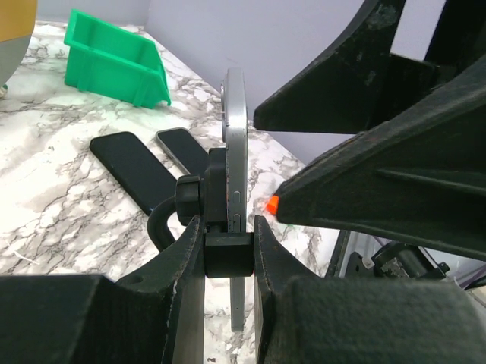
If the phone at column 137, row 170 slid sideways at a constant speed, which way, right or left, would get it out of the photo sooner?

Left.

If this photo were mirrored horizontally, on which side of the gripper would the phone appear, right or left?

Right.

